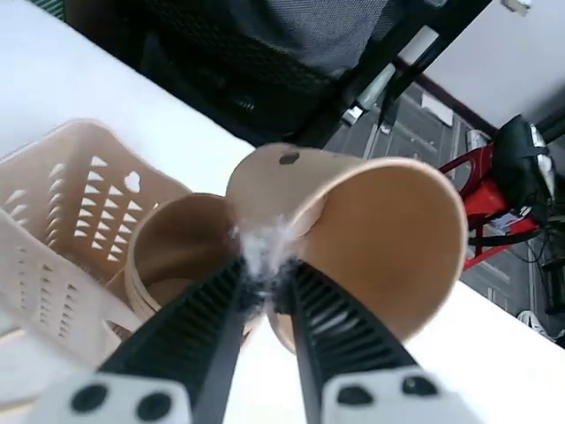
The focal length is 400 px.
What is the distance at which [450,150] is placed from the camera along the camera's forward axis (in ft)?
6.53

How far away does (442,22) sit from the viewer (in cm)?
157.8

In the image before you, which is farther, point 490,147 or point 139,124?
point 490,147

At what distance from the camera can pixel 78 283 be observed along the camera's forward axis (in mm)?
187

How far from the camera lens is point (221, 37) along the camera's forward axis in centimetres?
71.9

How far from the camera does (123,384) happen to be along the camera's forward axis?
3.02 inches

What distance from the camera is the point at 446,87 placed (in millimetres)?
2040

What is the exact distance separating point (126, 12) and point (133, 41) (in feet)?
0.18

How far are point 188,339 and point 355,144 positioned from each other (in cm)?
164.0

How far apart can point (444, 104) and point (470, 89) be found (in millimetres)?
157

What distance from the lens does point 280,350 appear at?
14.78 inches

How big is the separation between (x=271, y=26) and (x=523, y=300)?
1.75 meters

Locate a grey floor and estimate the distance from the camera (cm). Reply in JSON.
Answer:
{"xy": [420, 140], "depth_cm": 190.9}

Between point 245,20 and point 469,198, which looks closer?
point 245,20

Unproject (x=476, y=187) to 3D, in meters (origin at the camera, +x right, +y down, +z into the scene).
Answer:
(0.611, -0.081, 1.314)

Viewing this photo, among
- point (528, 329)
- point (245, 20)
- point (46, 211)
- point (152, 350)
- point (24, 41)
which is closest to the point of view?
point (152, 350)

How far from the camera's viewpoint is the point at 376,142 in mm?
1746

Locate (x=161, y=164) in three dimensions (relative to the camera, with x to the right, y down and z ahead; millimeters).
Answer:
(-133, -49, 409)
